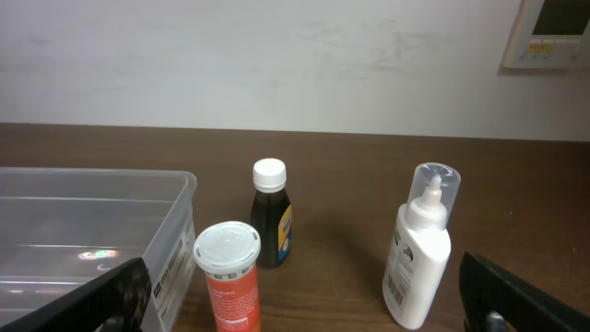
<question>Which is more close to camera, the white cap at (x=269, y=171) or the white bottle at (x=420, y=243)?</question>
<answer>the white bottle</answer>
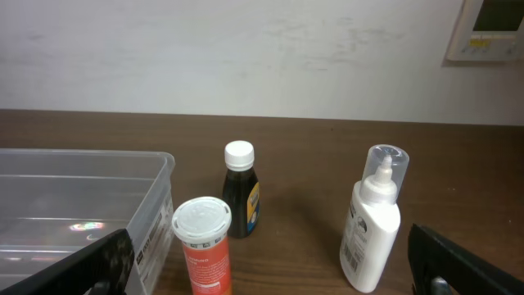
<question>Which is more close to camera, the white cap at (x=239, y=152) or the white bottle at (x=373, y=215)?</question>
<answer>the white bottle</answer>
